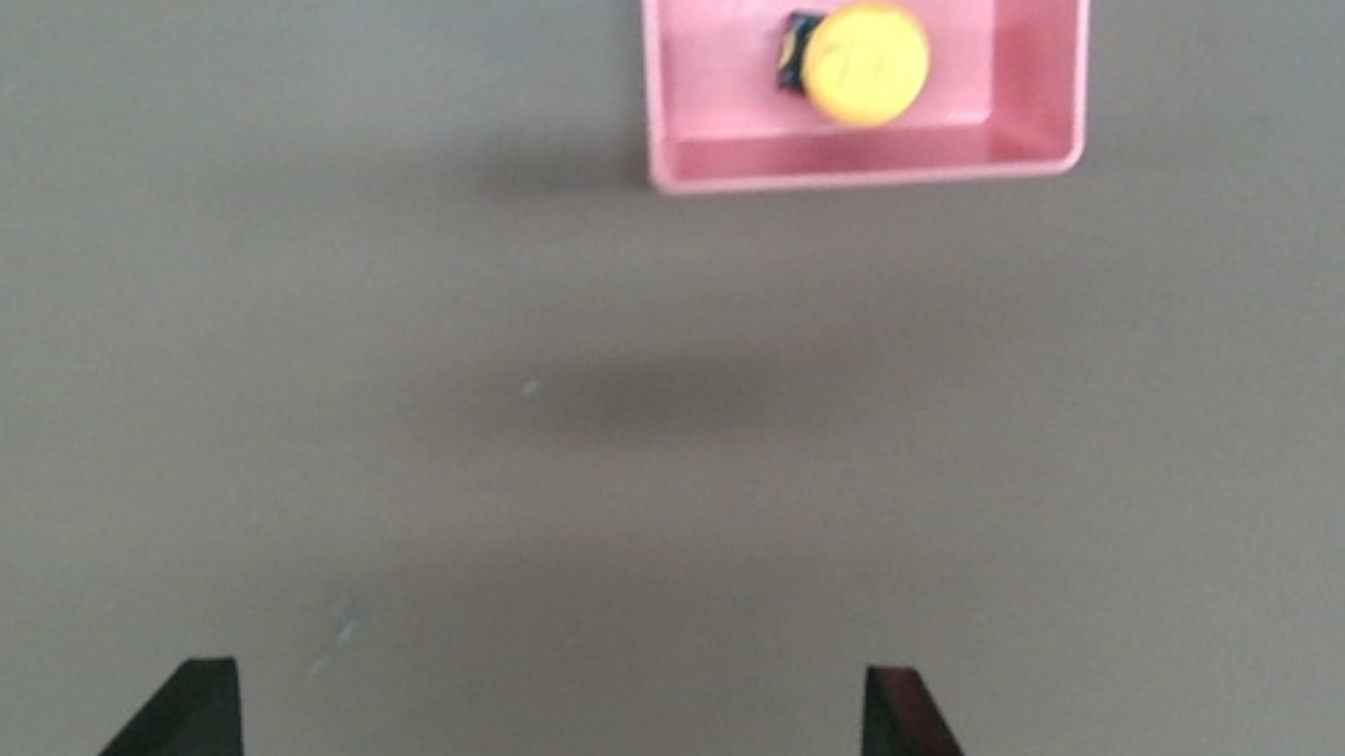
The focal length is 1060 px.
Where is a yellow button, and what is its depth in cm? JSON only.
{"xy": [866, 61], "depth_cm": 33.4}
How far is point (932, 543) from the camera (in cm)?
46.9
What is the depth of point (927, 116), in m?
0.419
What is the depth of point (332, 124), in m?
0.419
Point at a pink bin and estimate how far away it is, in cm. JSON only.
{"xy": [680, 34], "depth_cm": 41.0}
